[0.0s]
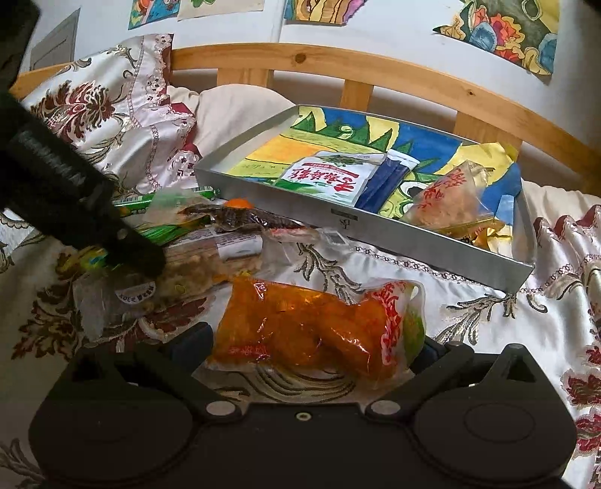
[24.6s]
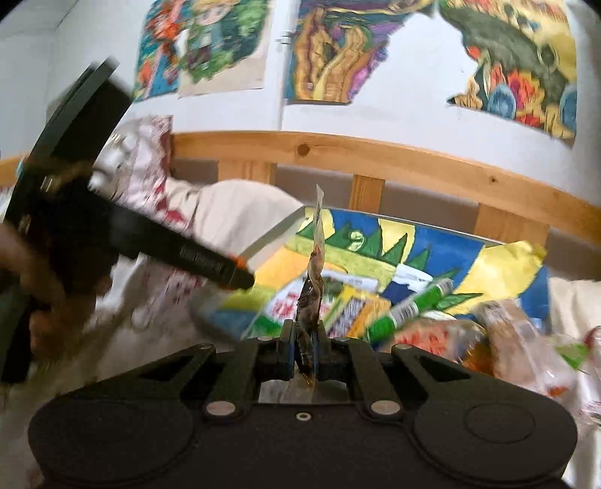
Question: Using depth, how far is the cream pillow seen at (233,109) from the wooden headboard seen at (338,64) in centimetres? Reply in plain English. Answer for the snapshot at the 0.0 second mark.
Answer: The Euclidean distance from the cream pillow seen at (233,109) to the wooden headboard seen at (338,64) measures 18.5 cm.

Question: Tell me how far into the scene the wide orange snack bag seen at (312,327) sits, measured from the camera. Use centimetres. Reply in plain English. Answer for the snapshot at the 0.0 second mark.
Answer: Relative to the camera, the wide orange snack bag seen at (312,327) sits at a depth of 12.9 cm.

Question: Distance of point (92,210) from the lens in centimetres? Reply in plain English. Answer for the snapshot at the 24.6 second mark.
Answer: The estimated depth of point (92,210) from the camera is 10.8 cm.

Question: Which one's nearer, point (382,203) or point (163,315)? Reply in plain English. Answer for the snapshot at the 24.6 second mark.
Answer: Comparing how far point (382,203) and point (163,315) are from the camera, the nearer is point (163,315).

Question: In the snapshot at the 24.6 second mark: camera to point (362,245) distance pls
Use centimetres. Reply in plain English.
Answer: Point (362,245) lies at roughly 37.3 cm from the camera.

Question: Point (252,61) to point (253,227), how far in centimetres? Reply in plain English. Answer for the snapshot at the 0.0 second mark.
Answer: distance from point (252,61) to point (253,227) is roughly 40.9 cm

